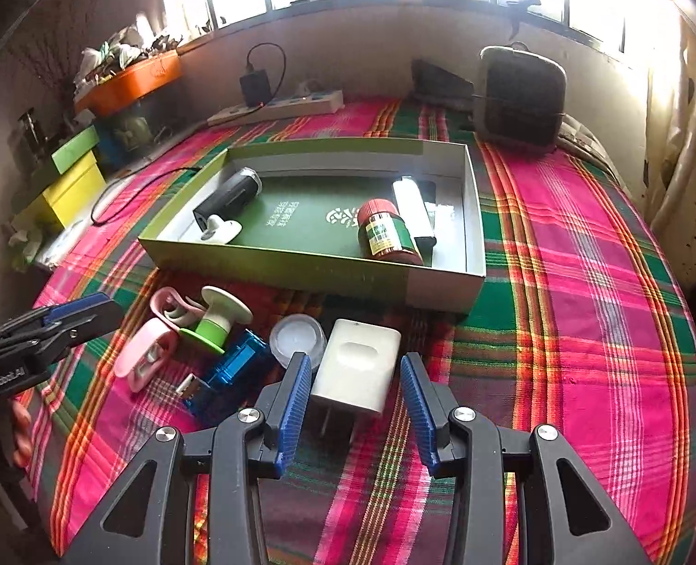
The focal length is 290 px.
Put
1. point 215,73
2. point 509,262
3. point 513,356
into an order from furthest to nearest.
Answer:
1. point 215,73
2. point 509,262
3. point 513,356

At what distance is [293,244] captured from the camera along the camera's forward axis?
0.199m

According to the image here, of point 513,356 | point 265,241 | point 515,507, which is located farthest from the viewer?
point 265,241

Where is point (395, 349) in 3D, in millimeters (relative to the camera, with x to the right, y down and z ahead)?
(21, 30, 124)

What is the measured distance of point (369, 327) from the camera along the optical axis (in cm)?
13.0

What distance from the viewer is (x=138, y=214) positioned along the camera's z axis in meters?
0.282

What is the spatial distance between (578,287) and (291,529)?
22.3cm

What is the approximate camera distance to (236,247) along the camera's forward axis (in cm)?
15.3

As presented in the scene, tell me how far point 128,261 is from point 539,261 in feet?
1.175

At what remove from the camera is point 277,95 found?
48.6 cm

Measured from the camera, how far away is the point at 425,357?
138 mm

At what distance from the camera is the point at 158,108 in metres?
0.444

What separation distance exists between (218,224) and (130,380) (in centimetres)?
12.4

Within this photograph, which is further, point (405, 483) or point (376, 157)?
point (376, 157)

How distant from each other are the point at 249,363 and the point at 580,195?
1.118 feet

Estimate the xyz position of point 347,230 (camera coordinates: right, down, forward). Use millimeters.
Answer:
(0, -37, 202)

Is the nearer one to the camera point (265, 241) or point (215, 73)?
point (265, 241)

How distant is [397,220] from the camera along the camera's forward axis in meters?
0.159

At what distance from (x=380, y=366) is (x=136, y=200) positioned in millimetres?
399

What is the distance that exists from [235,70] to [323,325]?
60.6 centimetres

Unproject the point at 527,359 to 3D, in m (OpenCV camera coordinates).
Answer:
(0.096, 0.041, 0.127)

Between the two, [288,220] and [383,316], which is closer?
[383,316]

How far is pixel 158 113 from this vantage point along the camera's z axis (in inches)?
17.69
